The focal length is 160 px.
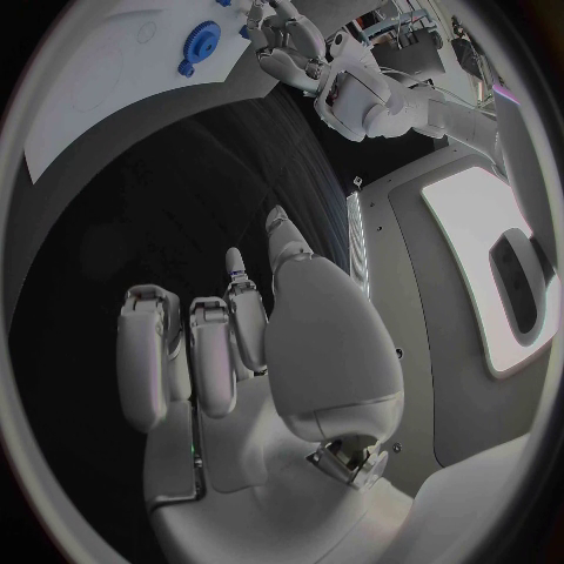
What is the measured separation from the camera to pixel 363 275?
167.4 cm

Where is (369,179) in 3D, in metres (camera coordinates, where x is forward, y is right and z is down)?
(2.405, 1.694, -1.515)

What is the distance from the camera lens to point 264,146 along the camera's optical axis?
0.954 meters

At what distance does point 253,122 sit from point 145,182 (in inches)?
33.94

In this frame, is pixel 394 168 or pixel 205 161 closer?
pixel 205 161

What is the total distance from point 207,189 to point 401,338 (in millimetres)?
1668

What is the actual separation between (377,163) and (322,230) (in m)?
1.972

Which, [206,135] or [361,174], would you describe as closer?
[206,135]

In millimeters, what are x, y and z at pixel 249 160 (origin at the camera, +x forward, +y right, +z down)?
(812, -163, -566)

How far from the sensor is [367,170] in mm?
2308

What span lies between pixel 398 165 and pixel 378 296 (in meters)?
2.058

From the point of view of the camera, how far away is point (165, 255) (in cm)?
44.0

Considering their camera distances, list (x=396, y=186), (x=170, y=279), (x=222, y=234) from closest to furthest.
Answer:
1. (x=170, y=279)
2. (x=222, y=234)
3. (x=396, y=186)

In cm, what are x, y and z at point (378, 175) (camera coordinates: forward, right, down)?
(227.0, 182.4, -153.0)

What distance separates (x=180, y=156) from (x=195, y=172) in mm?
87

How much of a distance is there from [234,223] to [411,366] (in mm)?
1548

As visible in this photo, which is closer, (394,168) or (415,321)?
(415,321)

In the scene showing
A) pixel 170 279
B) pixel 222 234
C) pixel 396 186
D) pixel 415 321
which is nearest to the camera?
pixel 170 279

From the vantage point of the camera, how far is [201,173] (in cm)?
57.6

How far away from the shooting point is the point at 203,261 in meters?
0.544

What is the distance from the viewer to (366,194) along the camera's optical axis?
2.413m

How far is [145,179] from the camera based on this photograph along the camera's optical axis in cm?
38.4

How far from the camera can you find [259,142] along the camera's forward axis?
91.0 centimetres
